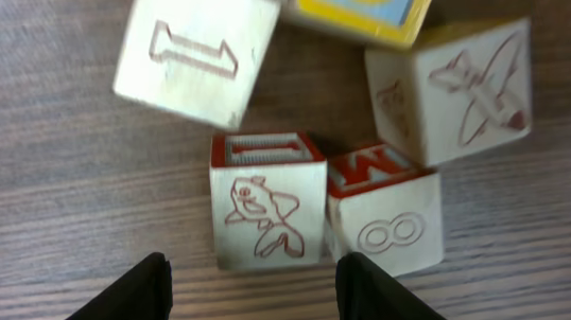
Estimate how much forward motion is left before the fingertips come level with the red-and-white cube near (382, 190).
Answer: 0.2 inches.
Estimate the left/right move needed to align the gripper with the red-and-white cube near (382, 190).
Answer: Right: 1.3 inches.
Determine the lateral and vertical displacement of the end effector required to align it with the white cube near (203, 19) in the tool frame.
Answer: Left: 0.4 inches, then up: 2.6 inches.
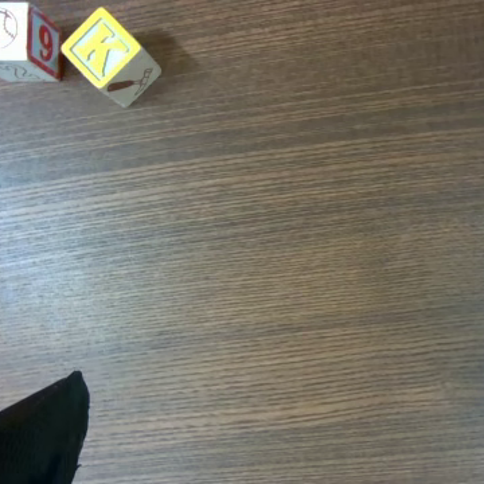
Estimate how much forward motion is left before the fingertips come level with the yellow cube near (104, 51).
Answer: 6.2 inches.
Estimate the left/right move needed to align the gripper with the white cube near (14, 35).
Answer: Left: 5.6 inches.
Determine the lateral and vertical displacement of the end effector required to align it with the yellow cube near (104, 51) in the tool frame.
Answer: Left: 3.8 inches, then up: 2.7 inches.
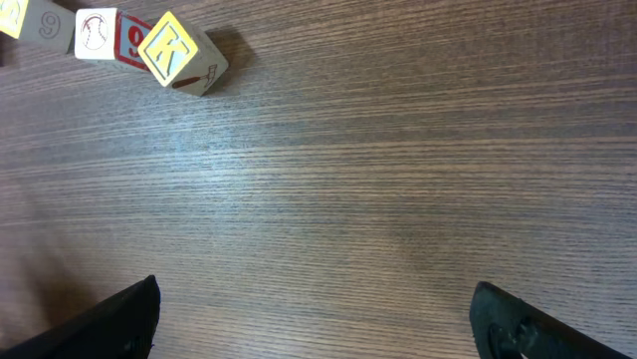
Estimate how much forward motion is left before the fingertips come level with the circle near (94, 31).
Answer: 5.2 inches.
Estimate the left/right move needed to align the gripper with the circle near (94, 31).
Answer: Left: 5.1 inches.
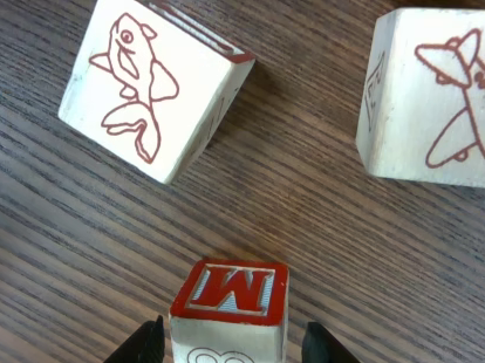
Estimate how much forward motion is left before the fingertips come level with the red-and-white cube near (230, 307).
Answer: 0.3 inches.
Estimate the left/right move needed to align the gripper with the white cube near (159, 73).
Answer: Left: 0.6 inches.
